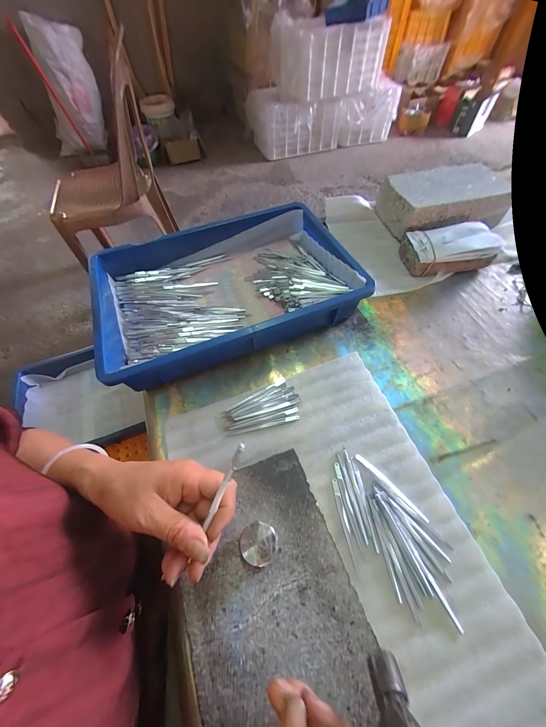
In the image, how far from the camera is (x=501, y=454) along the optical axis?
344 millimetres

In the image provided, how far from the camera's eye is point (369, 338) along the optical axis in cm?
45.0

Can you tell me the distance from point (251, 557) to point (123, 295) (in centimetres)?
47.6

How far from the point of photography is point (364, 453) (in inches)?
13.54

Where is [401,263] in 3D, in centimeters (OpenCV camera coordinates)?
(27.3, -21.4, 54.6)

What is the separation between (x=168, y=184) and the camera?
1789 millimetres

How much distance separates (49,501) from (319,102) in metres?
2.46

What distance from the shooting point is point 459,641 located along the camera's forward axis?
0.25 metres

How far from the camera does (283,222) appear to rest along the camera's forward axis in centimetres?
54.7

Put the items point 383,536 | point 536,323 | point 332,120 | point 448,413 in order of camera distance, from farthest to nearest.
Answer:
1. point 332,120
2. point 536,323
3. point 448,413
4. point 383,536

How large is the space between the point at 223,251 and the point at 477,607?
647 mm

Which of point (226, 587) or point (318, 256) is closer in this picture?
point (226, 587)

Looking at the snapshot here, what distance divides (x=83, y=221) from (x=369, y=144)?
2.32 m

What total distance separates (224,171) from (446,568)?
7.563 ft

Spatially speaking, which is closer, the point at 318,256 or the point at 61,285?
the point at 318,256

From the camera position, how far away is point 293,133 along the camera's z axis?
6.110ft

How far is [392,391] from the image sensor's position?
0.39m

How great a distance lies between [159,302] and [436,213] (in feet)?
1.95

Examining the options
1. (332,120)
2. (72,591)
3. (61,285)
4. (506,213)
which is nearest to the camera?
(72,591)

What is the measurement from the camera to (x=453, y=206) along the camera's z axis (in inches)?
21.03

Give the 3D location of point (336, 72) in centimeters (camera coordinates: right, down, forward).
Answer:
(39.6, -181.2, 159.2)

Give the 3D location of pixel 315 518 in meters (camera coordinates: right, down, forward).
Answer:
(0.044, 0.159, 0.263)

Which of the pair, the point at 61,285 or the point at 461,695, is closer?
the point at 461,695
